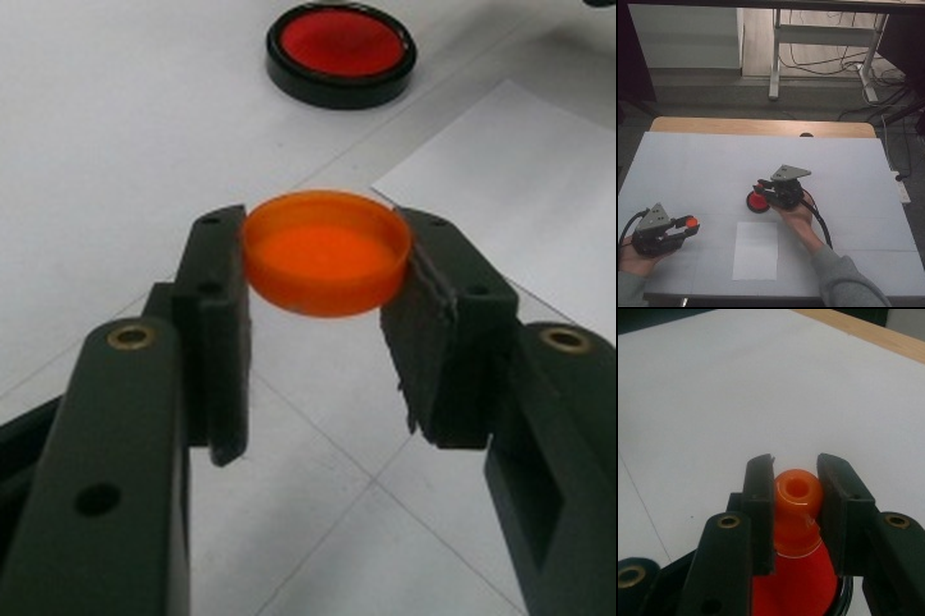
Which sits further from the lens, the orange cap at <327, 252> or the spot at pixel <543, 121>?

the spot at pixel <543, 121>

What's the 3D distance the orange cap at <327, 252> to the spot at pixel <322, 375>? Round it. Spell it out.

seven centimetres

Estimate the real-world distance between the spot at pixel <299, 60> and the spot at pixel <62, 247>. Round it. Spell it out.

thirteen centimetres

How far into the scene is the spot at pixel <322, 375>, counting from the camera? Round it. Spell it out.

seventeen centimetres

Along the viewing direction, how far away is the spot at pixel <62, 247>? Round it. Spell it out.

nineteen centimetres

At what distance from the camera does the spot at pixel <322, 131> appear? Round it. Spell it out.

twenty-four centimetres

